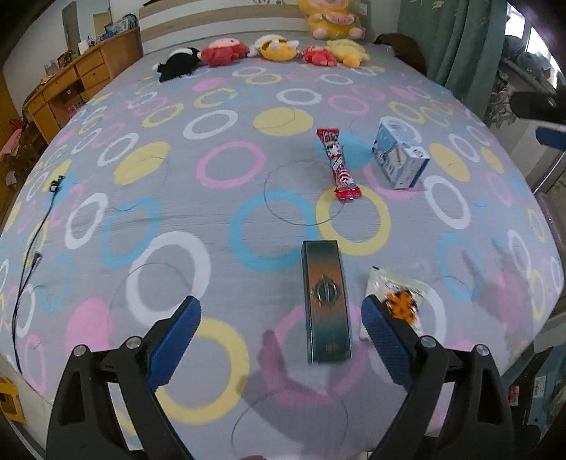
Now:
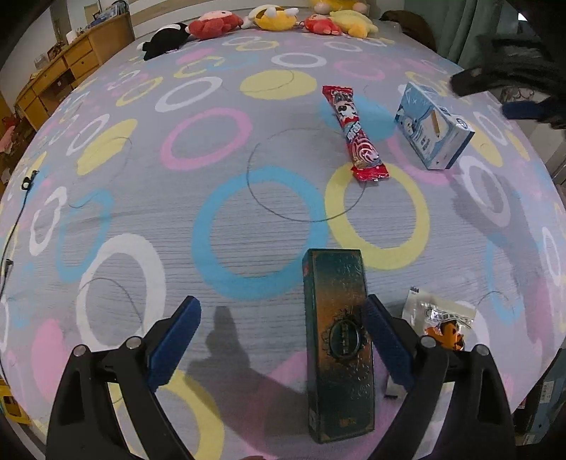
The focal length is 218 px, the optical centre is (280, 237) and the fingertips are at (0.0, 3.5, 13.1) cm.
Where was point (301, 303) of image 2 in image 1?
[301, 274]
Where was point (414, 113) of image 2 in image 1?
[384, 147]
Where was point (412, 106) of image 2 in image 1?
[383, 142]
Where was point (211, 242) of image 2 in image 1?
[242, 237]
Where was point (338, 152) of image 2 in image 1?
[326, 179]
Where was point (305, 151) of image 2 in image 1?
[303, 178]
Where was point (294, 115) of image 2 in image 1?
[296, 149]
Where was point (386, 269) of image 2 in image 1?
[356, 255]
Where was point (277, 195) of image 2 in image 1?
[284, 208]
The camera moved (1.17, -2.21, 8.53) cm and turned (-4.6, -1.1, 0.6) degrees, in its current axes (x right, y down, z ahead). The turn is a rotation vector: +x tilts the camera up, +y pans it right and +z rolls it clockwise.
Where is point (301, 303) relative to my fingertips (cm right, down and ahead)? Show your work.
In image 1: (301, 274)
Lens distortion: small
With the camera's turn undone = (301, 274) rotated by (4.6, 1.1, -0.6) degrees = (305, 256)
Shift in y = 256 - 303 = -47 px
Pixels from centre = 256 - 237 = 19 px
Depth = (focal length * move down - pixels from centre * move ahead) / shift = (218 * (-2.21) - 19 * 8.53) / (-47) = (-481.78 - 162.07) / (-47) = -643.85 / (-47) = 13.7 cm
Right of the camera ~ 1.4 cm
Down from the camera ~ 4.3 cm
Offset = (right, down, depth) - fingertips = (1.4, 4.3, 13.7) - (0.0, 3.5, 13.1) = (1.4, 0.8, 0.6) cm
Would the fingertips close on that exact spot? yes
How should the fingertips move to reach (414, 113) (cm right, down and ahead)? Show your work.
In image 1: (384, 147)
Lens distortion: too large to triangulate
Depth ~ 17.4 cm
Right of the camera ~ 14.5 cm
Down from the camera ~ -13.5 cm
Offset = (right, down, depth) - fingertips = (14.5, -13.5, 17.4) - (0.0, 3.5, 13.1) = (14.5, -17.0, 4.3) cm
Would the fingertips close on that exact spot? no
